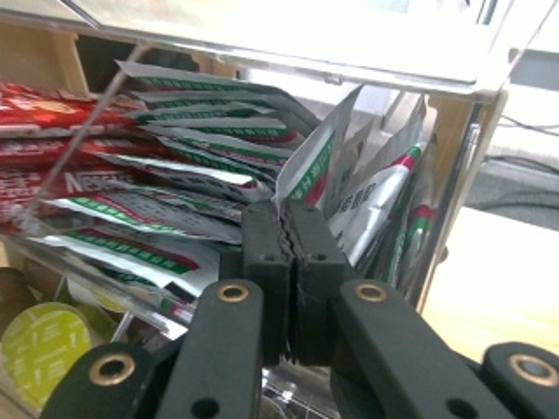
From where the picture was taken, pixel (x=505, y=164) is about 66.9 in away.
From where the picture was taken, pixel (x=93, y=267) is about 4.8 in away.
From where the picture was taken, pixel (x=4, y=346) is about 8.5 in away.
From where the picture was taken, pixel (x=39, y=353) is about 8.2 in away.
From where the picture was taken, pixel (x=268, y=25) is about 5.8 in away.
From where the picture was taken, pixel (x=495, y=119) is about 4.4 in away.
